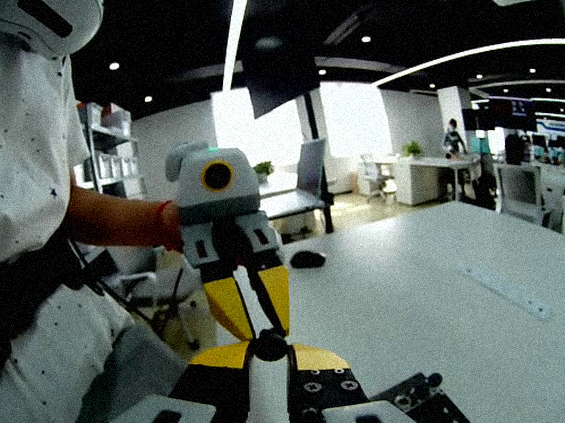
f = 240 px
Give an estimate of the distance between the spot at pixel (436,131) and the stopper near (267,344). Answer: Approximately 6.97 m.
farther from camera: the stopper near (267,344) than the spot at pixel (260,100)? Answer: No
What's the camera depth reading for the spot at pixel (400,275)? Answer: About 0.52 m from the camera.
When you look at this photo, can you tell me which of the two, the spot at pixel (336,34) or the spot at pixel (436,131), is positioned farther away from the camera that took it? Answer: The spot at pixel (436,131) is the farther one.
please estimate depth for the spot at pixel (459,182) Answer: 3.36 m or so.
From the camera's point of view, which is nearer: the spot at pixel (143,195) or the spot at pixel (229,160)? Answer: The spot at pixel (229,160) is nearer.
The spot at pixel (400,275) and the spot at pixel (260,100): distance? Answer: 1.01 m
